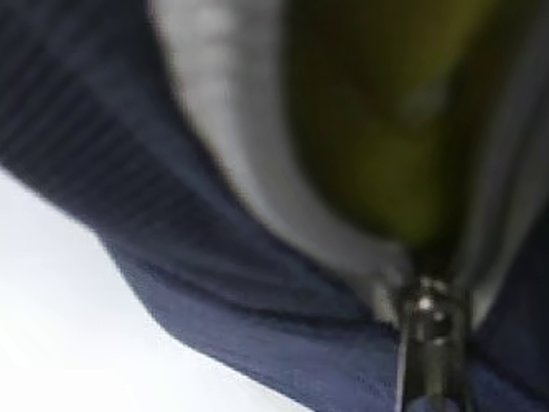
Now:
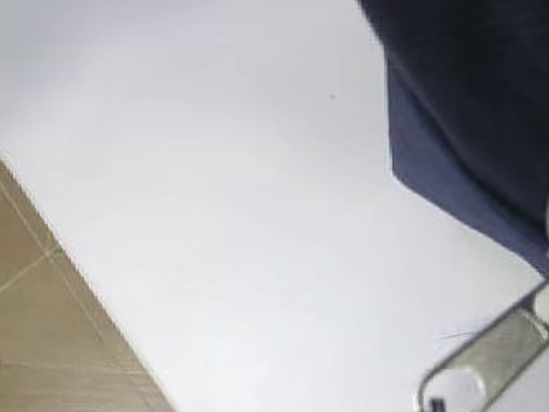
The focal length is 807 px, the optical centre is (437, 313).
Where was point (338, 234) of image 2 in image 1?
[125, 386]
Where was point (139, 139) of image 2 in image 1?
out of view
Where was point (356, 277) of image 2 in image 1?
out of view
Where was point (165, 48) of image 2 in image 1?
out of view
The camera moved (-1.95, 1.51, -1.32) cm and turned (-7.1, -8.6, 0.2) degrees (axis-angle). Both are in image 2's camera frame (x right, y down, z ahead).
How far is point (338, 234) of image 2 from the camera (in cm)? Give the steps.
In image 1: (125, 386)
Lens distortion: small
Corrected for the turn = (125, 386) rotated by (7.1, 8.6, -0.2) degrees = (259, 285)
Shift in x = 259 - 338 = -79 px
Pixels from centre = 259 - 437 = -178 px
Depth = (focal length × move right - pixels from centre × move ahead) / shift = (807 × (-1.95) - (-178) × (-1.32)) / (-79) = (-1573.65 - 234.96) / (-79) = -1808.61 / (-79) = 22.9 cm
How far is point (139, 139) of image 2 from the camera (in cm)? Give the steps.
In image 1: out of view, so can't triangulate
Depth ≈ 25.0 cm
